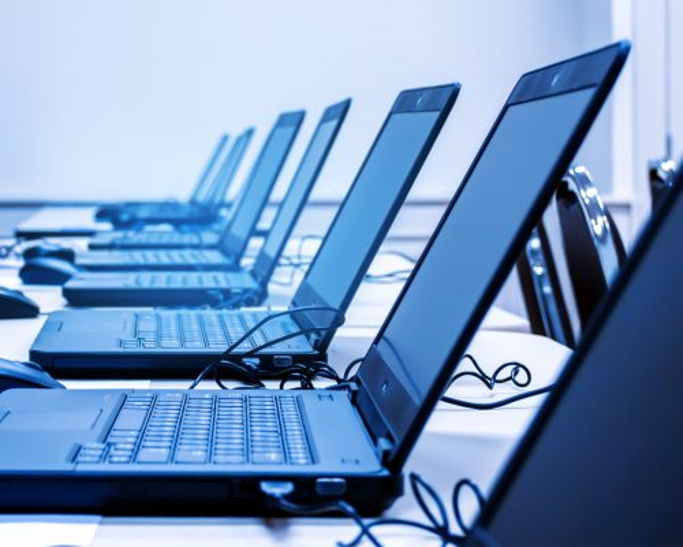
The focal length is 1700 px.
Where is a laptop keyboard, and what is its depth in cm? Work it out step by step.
Pixel: (204, 430)
Endpoints: (81, 446), (302, 427)
Size in pixels = √((302 − 81)² + (446 − 427)²) = 222 px
True size ≈ 11.6 cm
Distance from the camera = focal length × true size ÷ size in pixels = 1700 × 11.6 ÷ 222 = 88.8 cm
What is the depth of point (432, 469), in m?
0.899
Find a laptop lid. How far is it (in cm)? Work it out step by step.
Pixel: (480, 244)
Endpoints: (373, 432), (623, 43)
Size in pixels = √((623 − 373)² + (432 − 43)²) = 462 px
True size ≈ 23.7 cm
Distance from the camera = focal length × true size ÷ size in pixels = 1700 × 23.7 ÷ 462 = 87.2 cm
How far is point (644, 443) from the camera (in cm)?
68.7
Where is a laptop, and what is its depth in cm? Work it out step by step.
Pixel: (318, 282)
Endpoints: (56, 372), (458, 89)
Size in pixels = √((458 − 56)² + (372 − 89)²) = 492 px
True size ≈ 33.6 cm
Distance from the camera = focal length × true size ÷ size in pixels = 1700 × 33.6 ÷ 492 = 116.1 cm
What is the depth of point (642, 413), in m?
0.686
